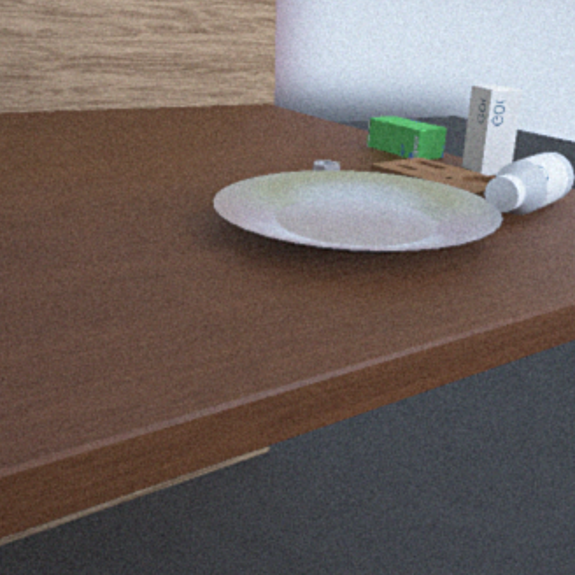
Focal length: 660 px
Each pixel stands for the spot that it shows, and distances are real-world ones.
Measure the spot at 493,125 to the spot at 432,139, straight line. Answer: Around 0.094 m.
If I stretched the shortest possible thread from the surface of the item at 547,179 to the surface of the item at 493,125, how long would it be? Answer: Around 0.082 m.
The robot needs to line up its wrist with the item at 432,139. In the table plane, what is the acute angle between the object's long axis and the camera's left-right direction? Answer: Around 58°.
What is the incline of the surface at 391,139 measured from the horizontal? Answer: Around 90°.
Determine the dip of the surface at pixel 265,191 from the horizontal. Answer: Around 16°.
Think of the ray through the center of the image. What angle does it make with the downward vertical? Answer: Around 67°.
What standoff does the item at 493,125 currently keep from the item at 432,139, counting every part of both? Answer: Around 0.045 m.
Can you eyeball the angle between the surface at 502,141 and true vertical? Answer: Around 0°.
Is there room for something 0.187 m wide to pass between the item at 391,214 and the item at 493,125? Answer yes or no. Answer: No.
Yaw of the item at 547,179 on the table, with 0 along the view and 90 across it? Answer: Around 42°.
